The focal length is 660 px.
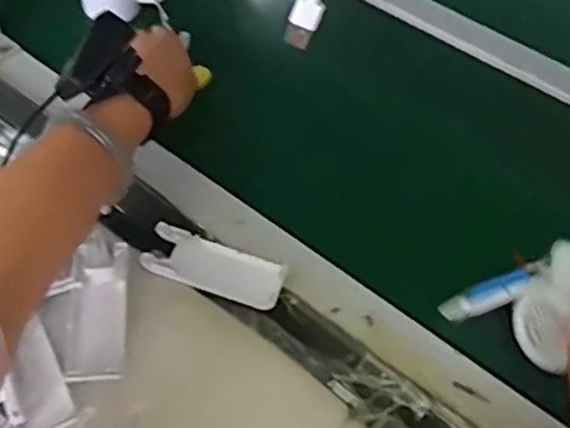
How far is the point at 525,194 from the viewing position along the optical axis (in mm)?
821

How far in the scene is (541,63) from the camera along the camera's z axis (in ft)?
2.498

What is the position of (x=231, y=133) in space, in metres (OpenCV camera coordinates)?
(-0.059, -0.089, 0.727)

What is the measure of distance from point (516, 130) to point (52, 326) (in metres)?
0.583

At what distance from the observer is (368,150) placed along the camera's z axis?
2.572 ft

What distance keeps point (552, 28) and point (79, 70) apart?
0.548m

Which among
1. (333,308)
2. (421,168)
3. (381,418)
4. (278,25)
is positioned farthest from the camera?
(421,168)

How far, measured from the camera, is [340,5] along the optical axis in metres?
0.710

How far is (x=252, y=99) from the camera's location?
0.722 m

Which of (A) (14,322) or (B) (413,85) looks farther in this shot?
(B) (413,85)

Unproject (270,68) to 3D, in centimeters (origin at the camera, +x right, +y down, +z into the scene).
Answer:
(-1.6, -15.9, 71.6)

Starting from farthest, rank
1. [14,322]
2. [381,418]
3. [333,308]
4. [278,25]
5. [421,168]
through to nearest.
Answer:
[421,168] → [278,25] → [333,308] → [381,418] → [14,322]

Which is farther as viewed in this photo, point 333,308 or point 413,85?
point 413,85

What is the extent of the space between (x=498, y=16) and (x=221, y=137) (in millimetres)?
344

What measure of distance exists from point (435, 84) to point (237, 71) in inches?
9.25

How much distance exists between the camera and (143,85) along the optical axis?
0.486 m

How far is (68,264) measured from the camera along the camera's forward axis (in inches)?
18.66

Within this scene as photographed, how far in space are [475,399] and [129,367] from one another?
0.241 metres

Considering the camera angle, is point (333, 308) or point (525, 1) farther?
point (525, 1)

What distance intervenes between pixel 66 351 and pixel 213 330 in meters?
0.100

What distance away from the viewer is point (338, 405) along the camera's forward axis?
44.6cm

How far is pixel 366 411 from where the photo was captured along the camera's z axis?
1.463ft

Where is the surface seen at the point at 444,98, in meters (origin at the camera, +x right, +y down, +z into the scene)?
(0.188, -0.136, 0.776)
